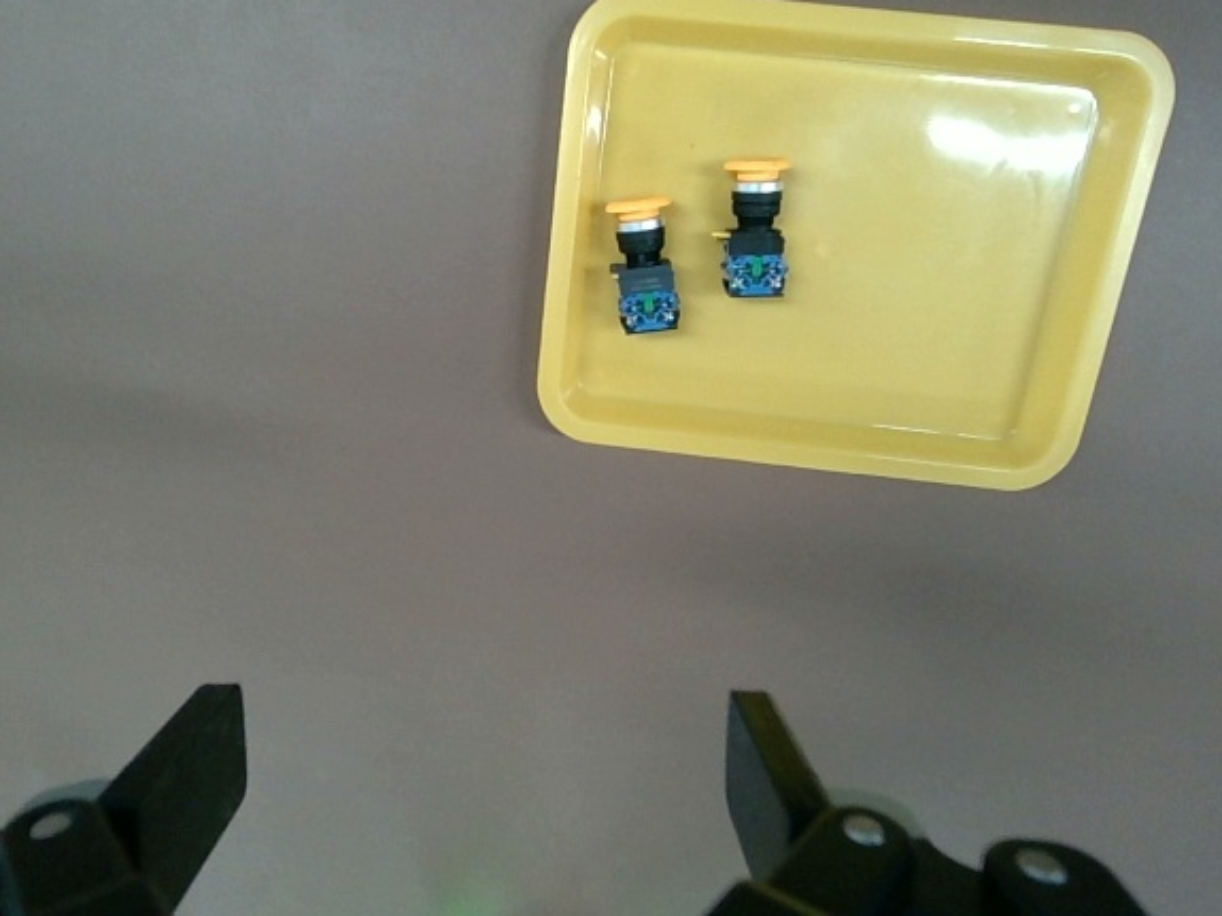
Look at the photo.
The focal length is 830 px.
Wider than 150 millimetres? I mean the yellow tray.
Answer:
yes
